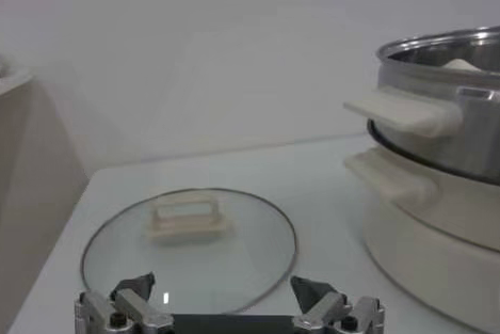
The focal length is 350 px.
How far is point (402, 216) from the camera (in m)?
0.329
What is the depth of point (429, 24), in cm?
62.9
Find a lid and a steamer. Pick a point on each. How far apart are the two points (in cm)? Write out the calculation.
Lid: pixel (189, 254), depth ≈ 45.0 cm
Steamer: pixel (476, 126), depth ≈ 24.0 cm
Gap across the image ≈ 24.4 cm
Depth gap = 45.0 - 24.0 = 21.0 cm
Straight-line distance = √(gap across the image² + depth gap²) = √(24.4² + 21.0²) = 32.2 cm
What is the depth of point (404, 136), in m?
0.298
